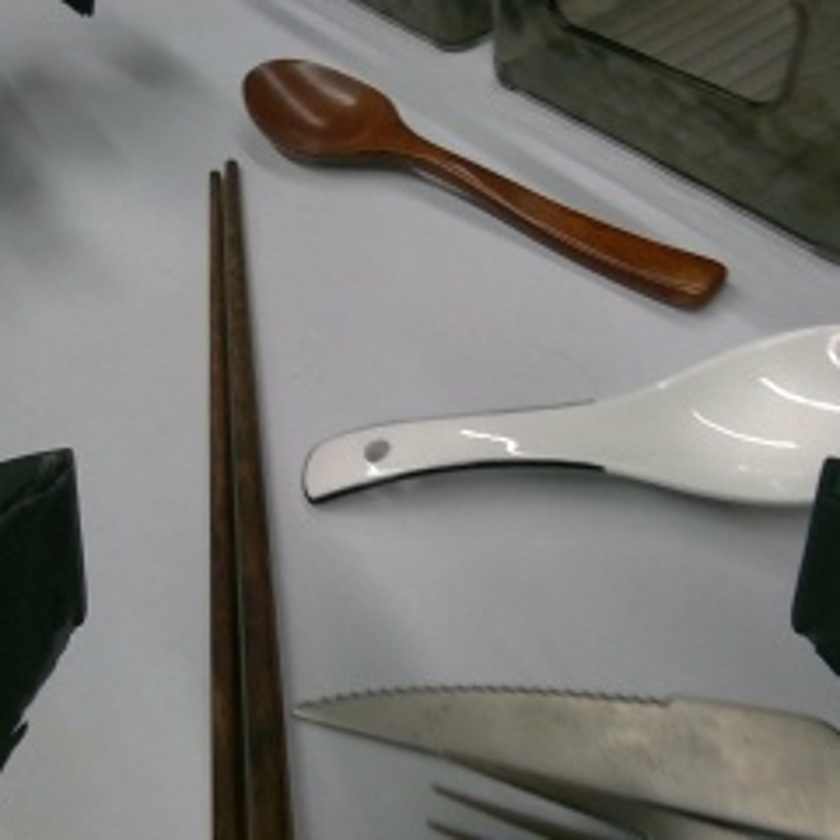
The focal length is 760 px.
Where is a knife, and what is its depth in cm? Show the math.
Pixel: (754, 768)
Opposite edges: (636, 798), (644, 700)
Size in the image = √((644 − 636)² + (798 − 700)²) = 98 px
Real size ≈ 1.7 cm
Depth = focal length × real size ÷ size in the image = 760 × 1.7 ÷ 98 = 13.2 cm
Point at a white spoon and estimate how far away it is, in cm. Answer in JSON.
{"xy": [729, 432], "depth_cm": 16.2}
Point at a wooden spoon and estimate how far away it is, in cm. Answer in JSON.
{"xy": [327, 117], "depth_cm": 25.2}
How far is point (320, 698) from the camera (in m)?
0.15
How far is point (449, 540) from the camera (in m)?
0.17
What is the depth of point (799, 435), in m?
0.16
